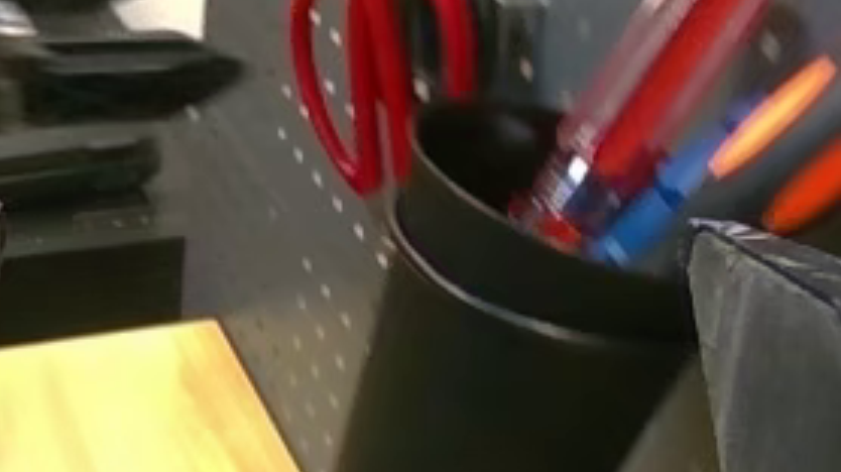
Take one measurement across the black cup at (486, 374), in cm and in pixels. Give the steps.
True size ≈ 6.3 cm
Edge pixels: (369, 348), (652, 412)
Size in the image = √((652 - 369)² + (412 - 348)²) = 290 px
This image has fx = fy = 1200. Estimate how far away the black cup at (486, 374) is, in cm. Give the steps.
Depth = focal length × true size / size in the image = 1200 × 6.3 / 290 = 26.1 cm
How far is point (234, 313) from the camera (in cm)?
70.2
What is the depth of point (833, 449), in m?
0.09
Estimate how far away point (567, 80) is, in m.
0.37
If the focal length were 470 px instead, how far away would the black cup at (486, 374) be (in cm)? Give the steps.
Depth = focal length × true size / size in the image = 470 × 6.3 / 290 = 10.2 cm
